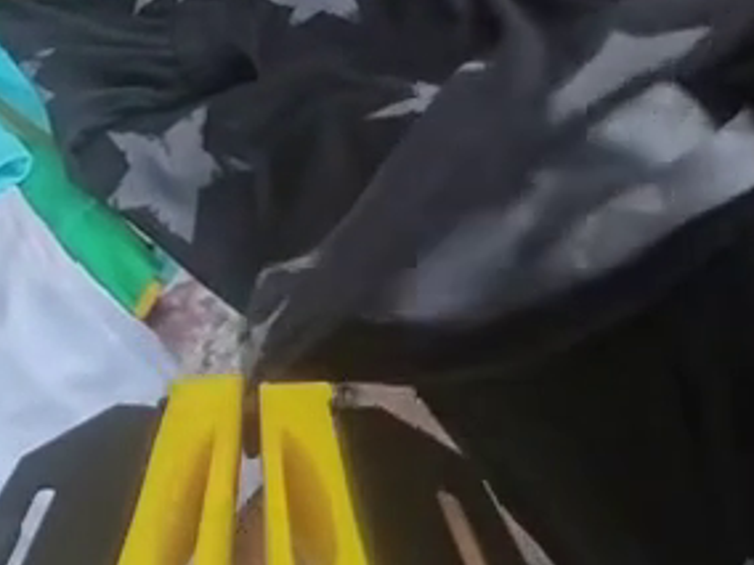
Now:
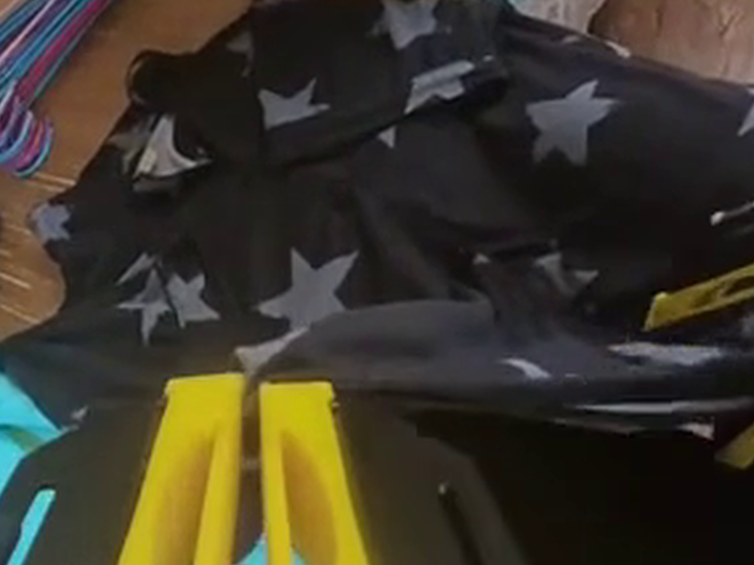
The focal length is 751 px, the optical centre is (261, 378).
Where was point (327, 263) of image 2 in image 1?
out of view
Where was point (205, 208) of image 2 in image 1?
out of view
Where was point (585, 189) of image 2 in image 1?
out of view
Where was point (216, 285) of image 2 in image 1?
out of view
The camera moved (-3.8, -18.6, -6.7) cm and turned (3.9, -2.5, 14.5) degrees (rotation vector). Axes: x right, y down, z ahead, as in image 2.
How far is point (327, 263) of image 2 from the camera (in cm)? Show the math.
Same point in image 1: out of view, so can't triangulate
Depth by eye ≈ 58.8 cm
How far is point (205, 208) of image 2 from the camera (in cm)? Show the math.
Same point in image 1: out of view, so can't triangulate
Depth by eye ≈ 65.7 cm
